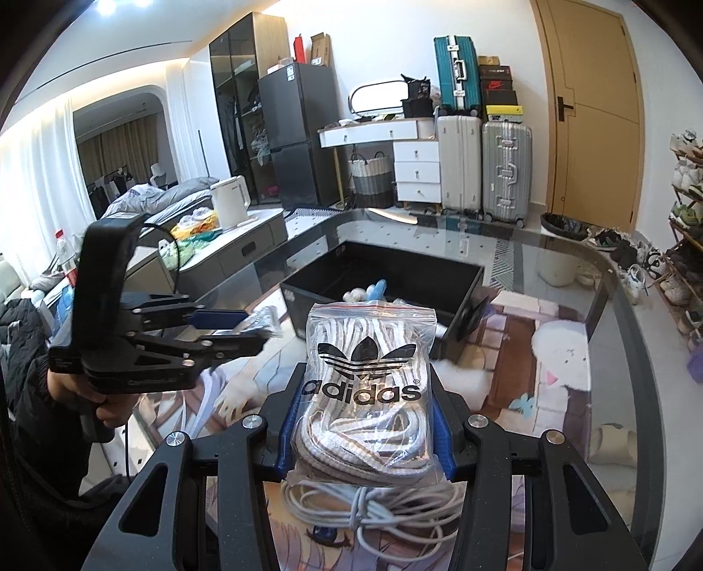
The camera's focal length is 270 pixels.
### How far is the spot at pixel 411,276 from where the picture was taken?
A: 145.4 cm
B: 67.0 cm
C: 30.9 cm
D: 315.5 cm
C

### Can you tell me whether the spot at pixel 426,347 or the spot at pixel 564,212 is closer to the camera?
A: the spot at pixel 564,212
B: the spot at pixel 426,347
B

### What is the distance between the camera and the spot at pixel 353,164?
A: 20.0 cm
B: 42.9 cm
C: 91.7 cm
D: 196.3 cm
D

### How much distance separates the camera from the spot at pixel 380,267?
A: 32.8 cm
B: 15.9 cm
A

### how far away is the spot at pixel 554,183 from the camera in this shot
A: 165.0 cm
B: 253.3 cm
A

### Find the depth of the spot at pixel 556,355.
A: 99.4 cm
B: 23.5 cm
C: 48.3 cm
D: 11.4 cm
B

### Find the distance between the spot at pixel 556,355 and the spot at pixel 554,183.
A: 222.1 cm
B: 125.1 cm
A

